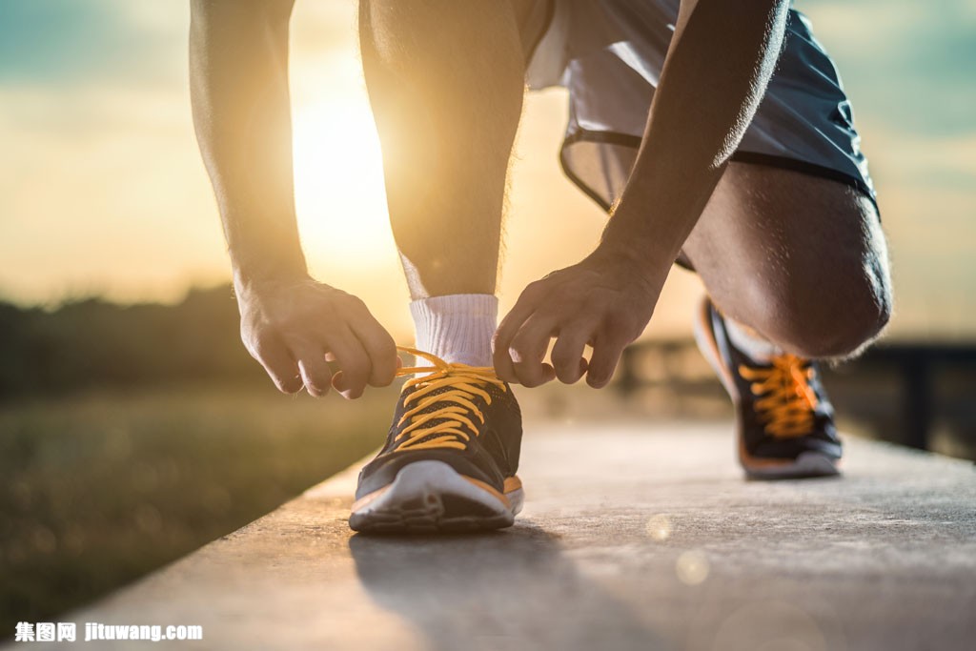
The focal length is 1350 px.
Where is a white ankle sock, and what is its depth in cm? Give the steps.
Position in the image: (456, 327)
Endpoints: (414, 325), (494, 329)
Span in the image = sqrt((494 - 414)^2 + (329 - 325)^2) = 80 px
Physical span: about 6.3 cm
Depth = focal length * physical span / span in the image = 1350 * 6.3 / 80 = 106.3 cm
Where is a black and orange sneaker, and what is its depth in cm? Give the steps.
Position in the image: (445, 455)
Endpoints: (398, 531), (494, 371)
Span in the image = sqrt((494 - 398)^2 + (531 - 371)^2) = 187 px
Physical span: about 13.3 cm
Depth = focal length * physical span / span in the image = 1350 * 13.3 / 187 = 96.0 cm
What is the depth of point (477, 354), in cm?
106.4
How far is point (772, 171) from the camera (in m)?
1.295
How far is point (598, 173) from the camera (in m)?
1.469
